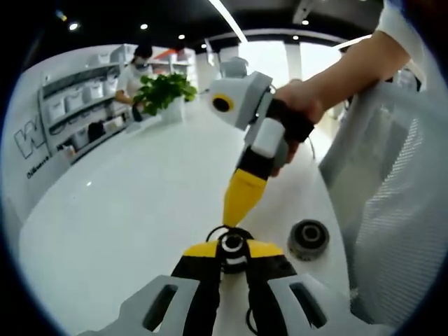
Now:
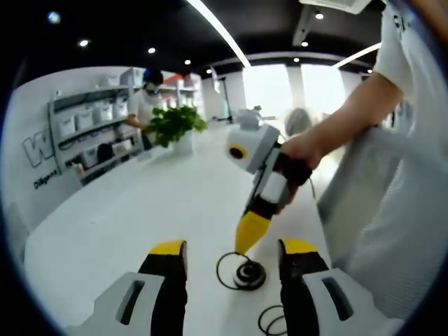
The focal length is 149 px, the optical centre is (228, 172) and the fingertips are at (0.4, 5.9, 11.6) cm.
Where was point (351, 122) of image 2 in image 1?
[357, 74]
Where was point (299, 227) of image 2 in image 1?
[300, 193]
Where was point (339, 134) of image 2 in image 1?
[345, 84]
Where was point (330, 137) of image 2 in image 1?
[334, 86]
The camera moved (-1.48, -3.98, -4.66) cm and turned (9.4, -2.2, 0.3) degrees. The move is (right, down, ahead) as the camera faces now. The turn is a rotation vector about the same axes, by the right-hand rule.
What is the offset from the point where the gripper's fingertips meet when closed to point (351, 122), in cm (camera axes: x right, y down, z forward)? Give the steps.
Match in image 1: (357, 74)
Lens distortion: too large to triangulate
Estimated depth ≈ 17.5 cm
Right of the camera ≈ 20.4 cm
Down from the camera ≈ -8.2 cm
Offset = (right, down, depth) − fingertips = (20.4, -8.2, 17.5) − (0.4, 5.9, 11.6) = (20.0, -14.1, 5.9) cm
Is that point where the fingertips would close? no
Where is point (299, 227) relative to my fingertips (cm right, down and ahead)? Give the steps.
Match in image 1: (300, 193)
Lens distortion: too large to triangulate
Estimated depth ≈ 23.3 cm
Right of the camera ≈ 12.6 cm
Down from the camera ≈ 10.0 cm
Offset = (right, down, depth) − fingertips = (12.6, 10.0, 23.3) − (0.4, 5.9, 11.6) = (12.2, 4.1, 11.7) cm
Is that point where the fingertips would close? no
